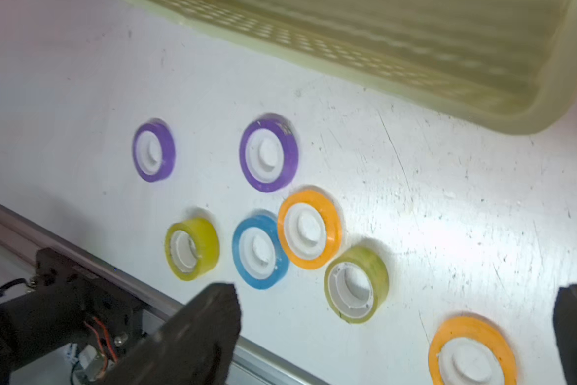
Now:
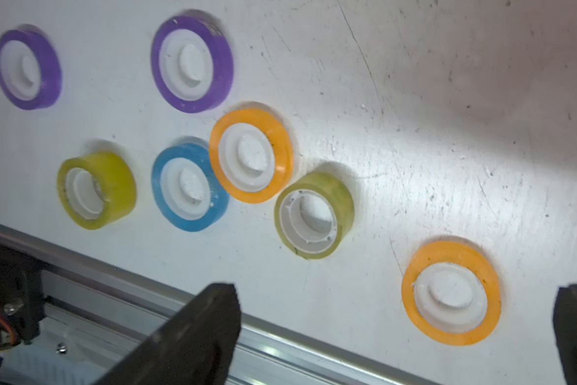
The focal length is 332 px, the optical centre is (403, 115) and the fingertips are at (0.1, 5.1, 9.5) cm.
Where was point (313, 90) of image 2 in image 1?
[357, 179]
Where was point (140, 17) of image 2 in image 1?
[234, 117]
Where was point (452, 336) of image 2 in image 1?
out of view
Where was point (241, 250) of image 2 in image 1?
[297, 308]
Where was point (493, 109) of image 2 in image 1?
[503, 204]
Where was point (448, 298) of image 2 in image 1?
[470, 372]
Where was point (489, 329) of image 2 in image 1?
out of view
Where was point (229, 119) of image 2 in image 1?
[293, 199]
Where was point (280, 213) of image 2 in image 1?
[329, 280]
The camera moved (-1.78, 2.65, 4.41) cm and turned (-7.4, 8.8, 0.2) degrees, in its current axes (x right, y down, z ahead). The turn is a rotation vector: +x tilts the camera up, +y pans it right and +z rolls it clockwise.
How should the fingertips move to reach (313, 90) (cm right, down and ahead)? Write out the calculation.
Match in image 1: (357, 179)
Lens distortion: small, but non-square pixels can throw off triangulation
Depth: about 19.7 cm
Right of the camera = (x - centre x) * depth / focal length = (313 - 403) * 19.7 / 332 = -5.3 cm
Down from the camera = (y - centre y) * depth / focal length = (90 - 115) * 19.7 / 332 = -1.5 cm
From the fingertips = (right, down, depth) - fingertips = (-5.3, -1.5, 19.7) - (0.1, 5.1, 9.5) = (-5.4, -6.6, 10.2) cm
Between the fingers? no
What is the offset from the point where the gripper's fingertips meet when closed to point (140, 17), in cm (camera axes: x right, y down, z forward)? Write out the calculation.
Match in image 1: (234, 117)
Lens distortion: small, but non-square pixels can throw off triangulation
Depth: about 21.8 cm
Right of the camera: about -17.3 cm
Down from the camera: about -6.0 cm
From the fingertips = (right, down, depth) - fingertips = (-17.3, -6.0, 21.8) - (0.1, 5.1, 9.5) = (-17.4, -11.1, 12.3) cm
Between the fingers? no
